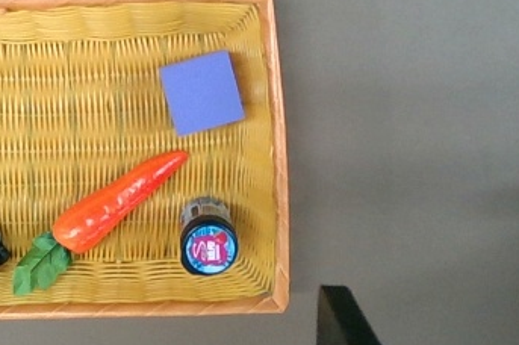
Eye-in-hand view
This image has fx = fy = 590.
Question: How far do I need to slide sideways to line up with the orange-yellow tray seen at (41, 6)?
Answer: Something like 11.0 centimetres to the left.

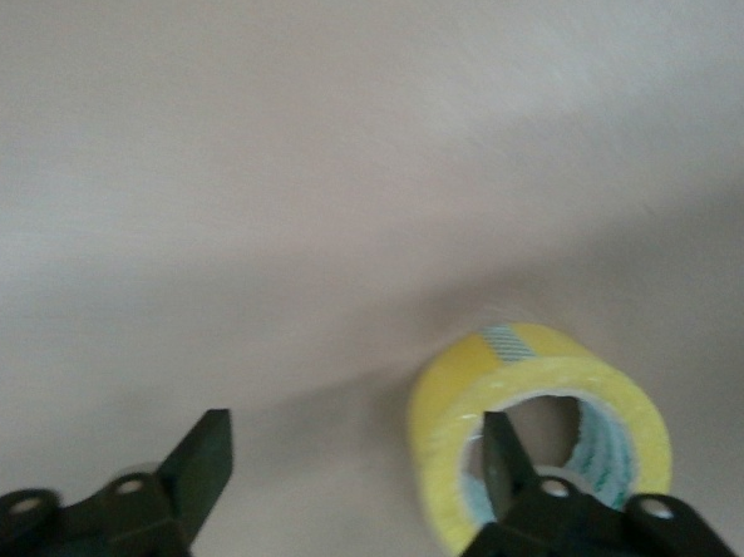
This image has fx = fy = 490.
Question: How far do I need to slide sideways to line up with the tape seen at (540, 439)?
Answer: Something like 8.9 centimetres to the right.

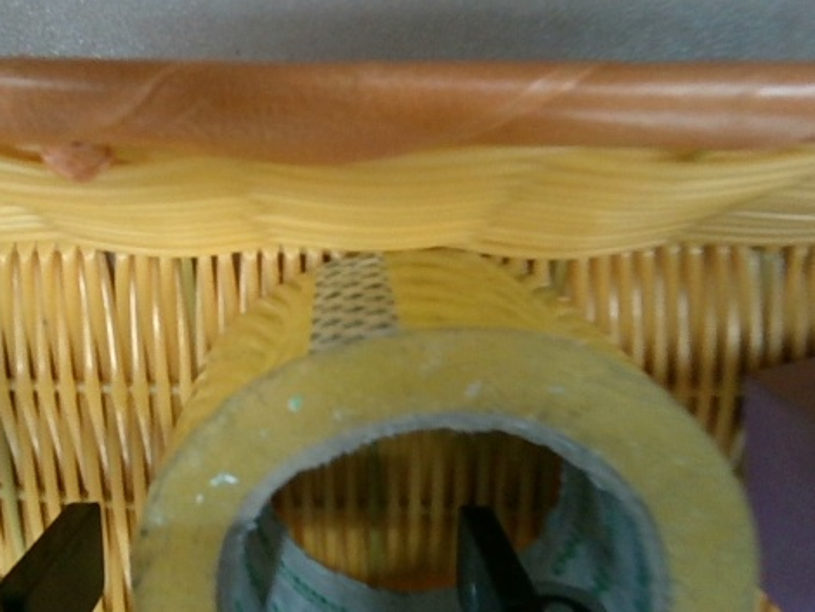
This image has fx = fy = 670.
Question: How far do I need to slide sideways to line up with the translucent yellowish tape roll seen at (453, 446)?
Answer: Something like 4.3 centimetres to the right.

